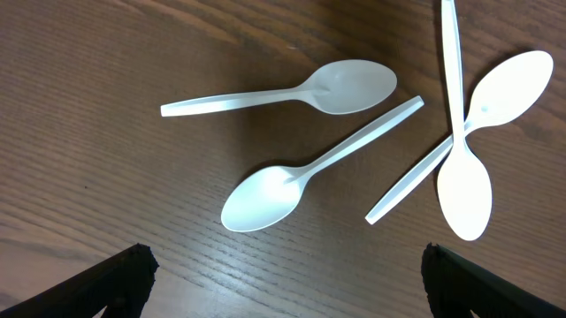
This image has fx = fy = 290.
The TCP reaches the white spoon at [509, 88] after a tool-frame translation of 6.3 inches right, 1.1 inches up and 5.3 inches forward.
